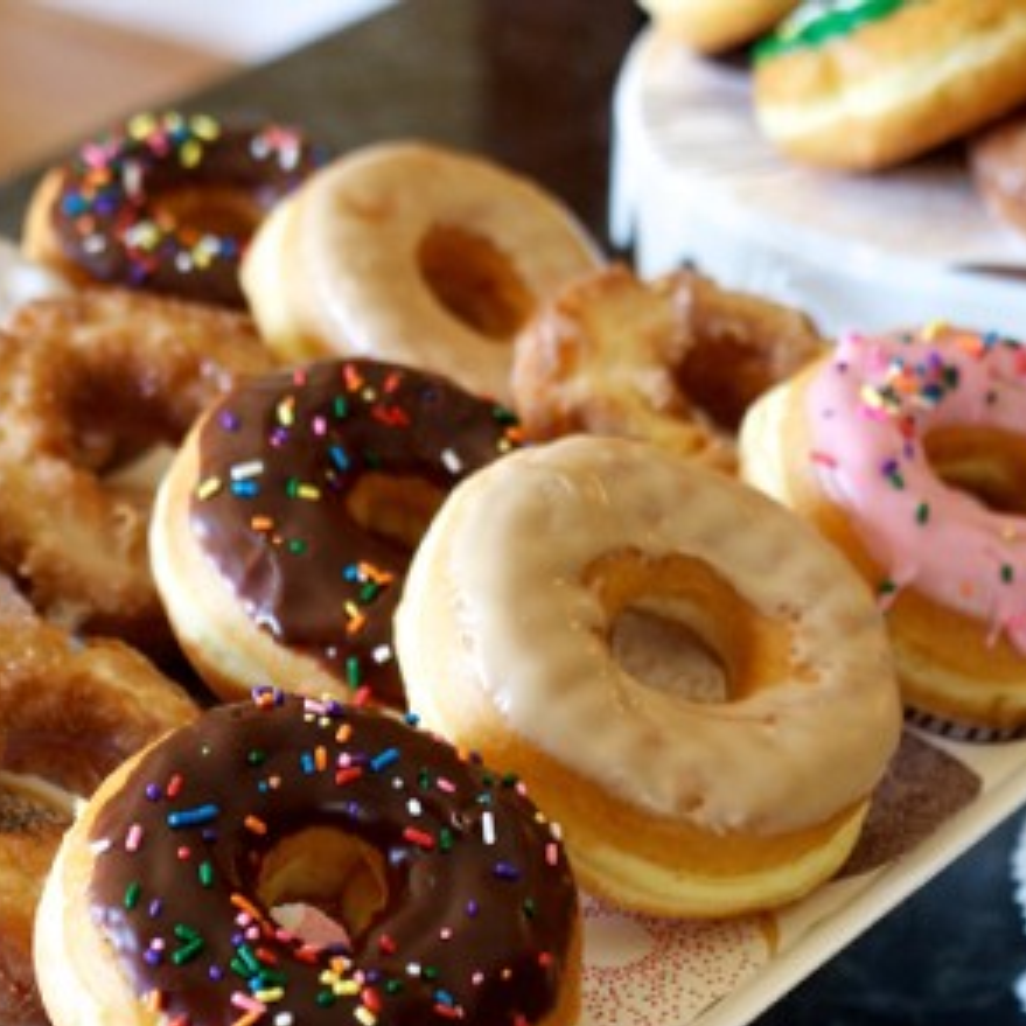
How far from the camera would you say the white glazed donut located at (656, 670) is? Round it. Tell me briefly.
Around 74 cm.
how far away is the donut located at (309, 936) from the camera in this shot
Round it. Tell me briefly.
It's roughly 68 cm from the lens.
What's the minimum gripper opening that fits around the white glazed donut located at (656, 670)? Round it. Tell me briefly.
I'd put it at 9 cm.
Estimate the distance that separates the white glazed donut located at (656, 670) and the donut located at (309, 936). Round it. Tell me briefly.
About 10 cm apart.
